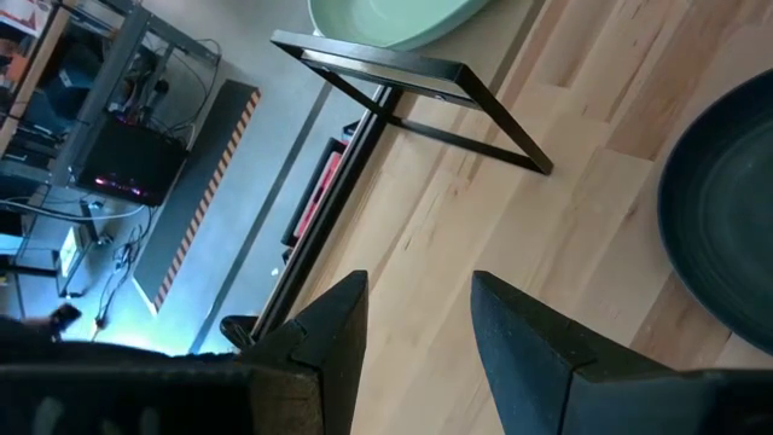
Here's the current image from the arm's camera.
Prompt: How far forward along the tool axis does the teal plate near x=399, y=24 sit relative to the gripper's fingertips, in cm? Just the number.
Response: 22.6

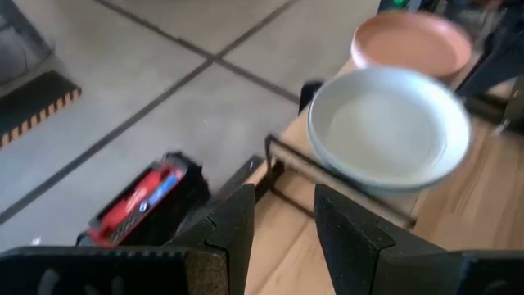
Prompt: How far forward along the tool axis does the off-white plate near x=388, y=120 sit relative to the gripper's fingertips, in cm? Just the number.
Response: 27.4

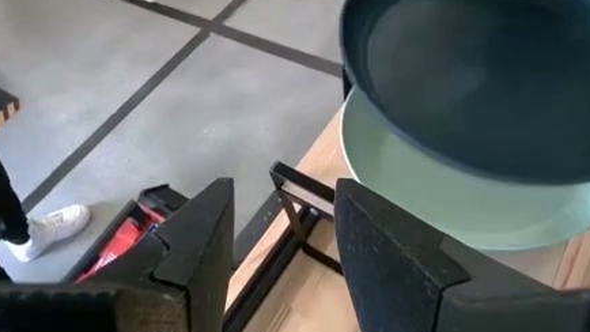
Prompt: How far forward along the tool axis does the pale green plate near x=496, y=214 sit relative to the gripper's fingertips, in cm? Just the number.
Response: 18.1

